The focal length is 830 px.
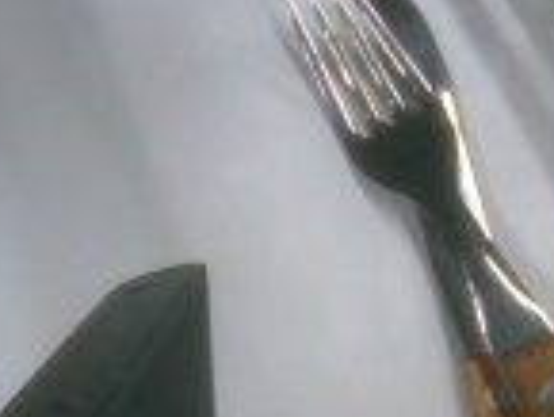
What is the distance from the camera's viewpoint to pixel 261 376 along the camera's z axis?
0.18 meters

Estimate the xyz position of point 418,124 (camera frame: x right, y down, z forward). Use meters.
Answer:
(0.032, -0.019, 0.186)

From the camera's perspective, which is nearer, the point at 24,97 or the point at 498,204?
the point at 498,204

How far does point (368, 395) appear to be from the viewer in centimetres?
17.0

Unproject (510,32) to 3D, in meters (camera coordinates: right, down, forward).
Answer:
(0.056, -0.042, 0.197)

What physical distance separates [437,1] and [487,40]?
0.02 metres

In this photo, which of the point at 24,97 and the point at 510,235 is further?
the point at 24,97

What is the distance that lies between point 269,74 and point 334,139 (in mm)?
25

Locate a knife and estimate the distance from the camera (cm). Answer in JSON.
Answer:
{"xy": [406, 21], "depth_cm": 20.2}

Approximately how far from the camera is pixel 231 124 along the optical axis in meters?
0.20

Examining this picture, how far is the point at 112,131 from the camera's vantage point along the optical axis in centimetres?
21.0

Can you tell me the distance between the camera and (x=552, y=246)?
17.4cm

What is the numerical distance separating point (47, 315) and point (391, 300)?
0.255ft

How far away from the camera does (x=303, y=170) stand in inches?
7.66

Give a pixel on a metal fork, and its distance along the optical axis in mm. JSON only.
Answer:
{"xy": [357, 66], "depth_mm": 200}

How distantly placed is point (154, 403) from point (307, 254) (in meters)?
0.11

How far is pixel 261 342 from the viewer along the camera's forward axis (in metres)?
0.18

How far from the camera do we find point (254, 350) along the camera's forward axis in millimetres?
179
